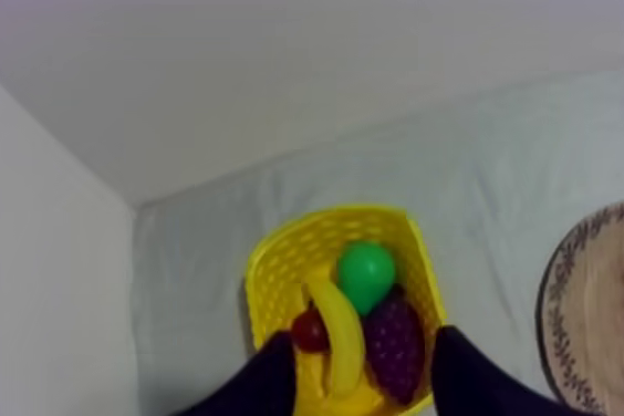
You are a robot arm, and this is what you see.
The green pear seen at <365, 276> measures 70 millimetres across.
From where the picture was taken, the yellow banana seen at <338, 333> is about 456 millimetres away.
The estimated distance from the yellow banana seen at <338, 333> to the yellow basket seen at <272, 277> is 95 millimetres.
